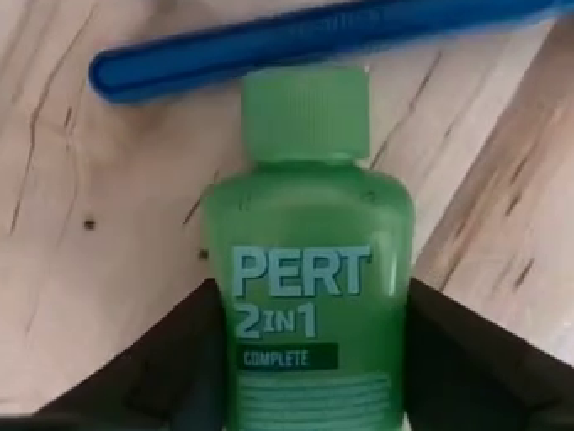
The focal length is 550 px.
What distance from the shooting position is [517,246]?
11.7 cm

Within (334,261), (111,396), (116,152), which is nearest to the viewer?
(111,396)

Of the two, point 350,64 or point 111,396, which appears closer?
point 111,396

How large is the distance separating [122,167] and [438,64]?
0.223ft

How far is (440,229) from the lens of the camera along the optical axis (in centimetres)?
11.5

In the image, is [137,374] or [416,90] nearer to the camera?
[137,374]

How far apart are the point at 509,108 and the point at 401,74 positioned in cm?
2.4

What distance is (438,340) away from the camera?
81mm

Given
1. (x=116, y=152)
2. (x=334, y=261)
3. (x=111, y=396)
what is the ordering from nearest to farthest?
(x=111, y=396)
(x=334, y=261)
(x=116, y=152)

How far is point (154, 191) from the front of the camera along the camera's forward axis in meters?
0.111

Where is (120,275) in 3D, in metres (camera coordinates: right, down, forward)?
(-0.035, 0.012, 0.113)

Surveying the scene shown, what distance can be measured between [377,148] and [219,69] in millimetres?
36

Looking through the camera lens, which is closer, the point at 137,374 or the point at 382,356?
the point at 137,374

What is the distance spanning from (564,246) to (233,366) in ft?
0.246

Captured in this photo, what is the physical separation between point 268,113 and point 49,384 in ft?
0.247

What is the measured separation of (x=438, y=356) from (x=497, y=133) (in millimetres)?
54

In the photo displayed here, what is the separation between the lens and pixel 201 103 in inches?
4.30

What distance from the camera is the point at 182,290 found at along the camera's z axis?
114 millimetres

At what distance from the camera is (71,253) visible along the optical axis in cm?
11.1

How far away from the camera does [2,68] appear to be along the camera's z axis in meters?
0.106

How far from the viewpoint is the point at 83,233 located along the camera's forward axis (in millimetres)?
111

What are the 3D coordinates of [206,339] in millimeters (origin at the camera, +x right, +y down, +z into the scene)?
(-12, 18, 78)

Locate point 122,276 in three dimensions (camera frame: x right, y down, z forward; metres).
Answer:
(-0.035, 0.013, 0.113)
